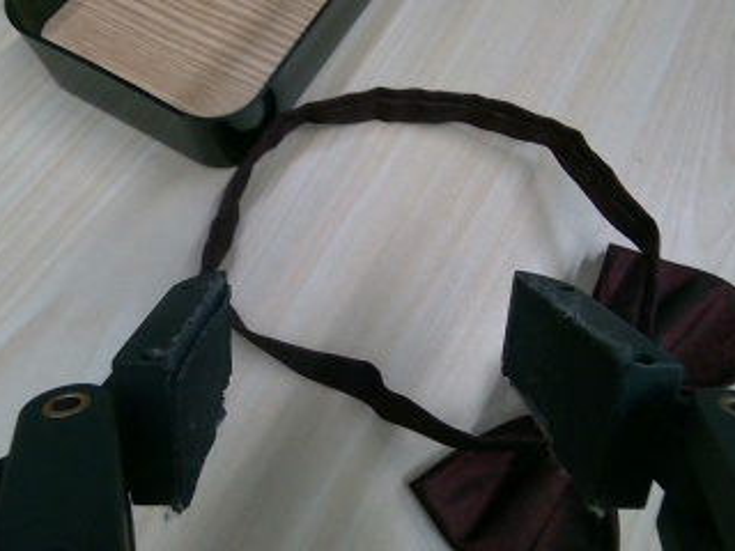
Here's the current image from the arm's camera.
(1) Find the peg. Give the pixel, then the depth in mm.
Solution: Peg not found
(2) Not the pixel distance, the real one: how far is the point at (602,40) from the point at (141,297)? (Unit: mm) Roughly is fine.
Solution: 217 millimetres
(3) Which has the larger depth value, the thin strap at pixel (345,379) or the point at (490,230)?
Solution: The point at (490,230)
